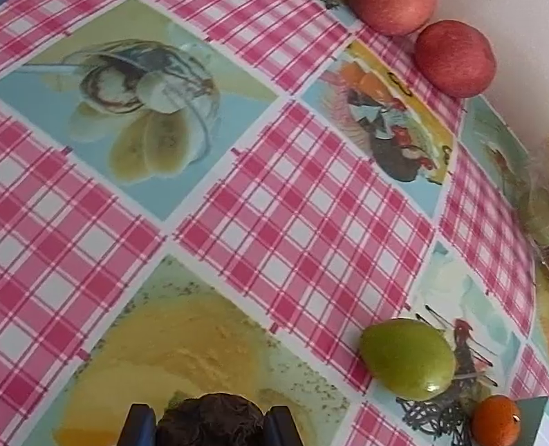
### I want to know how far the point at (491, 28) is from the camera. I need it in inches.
14.4 in

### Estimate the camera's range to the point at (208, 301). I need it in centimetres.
17.2 cm

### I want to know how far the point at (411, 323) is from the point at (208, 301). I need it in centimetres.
9.5 cm

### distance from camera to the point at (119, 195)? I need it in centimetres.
17.2 cm

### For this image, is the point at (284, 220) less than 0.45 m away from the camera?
yep

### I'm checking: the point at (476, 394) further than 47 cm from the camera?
nope

